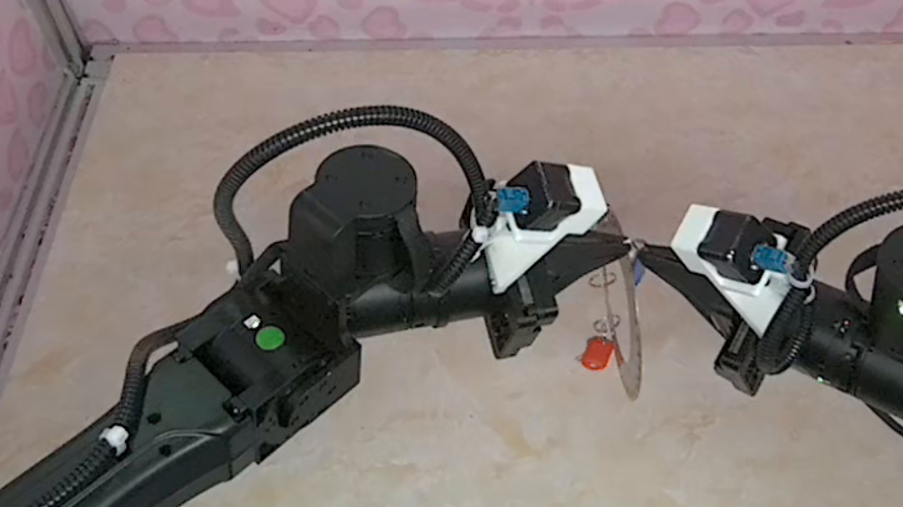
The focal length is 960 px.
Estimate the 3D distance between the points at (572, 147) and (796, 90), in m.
0.29
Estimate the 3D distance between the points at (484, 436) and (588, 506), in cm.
11.3
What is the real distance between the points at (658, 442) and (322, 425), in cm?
31.8
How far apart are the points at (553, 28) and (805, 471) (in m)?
0.61
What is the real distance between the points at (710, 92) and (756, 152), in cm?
10.4
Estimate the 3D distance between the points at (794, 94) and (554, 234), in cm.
72.6
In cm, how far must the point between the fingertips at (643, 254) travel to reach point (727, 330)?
7.8
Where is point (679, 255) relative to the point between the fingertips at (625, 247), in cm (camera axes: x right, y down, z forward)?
1.8, -0.7, -9.1
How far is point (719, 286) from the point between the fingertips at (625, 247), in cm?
10.3
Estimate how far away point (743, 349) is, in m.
0.57
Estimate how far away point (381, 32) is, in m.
1.25
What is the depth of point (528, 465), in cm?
88.9
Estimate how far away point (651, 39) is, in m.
1.26
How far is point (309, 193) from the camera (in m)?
0.52
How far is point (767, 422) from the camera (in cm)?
91.6
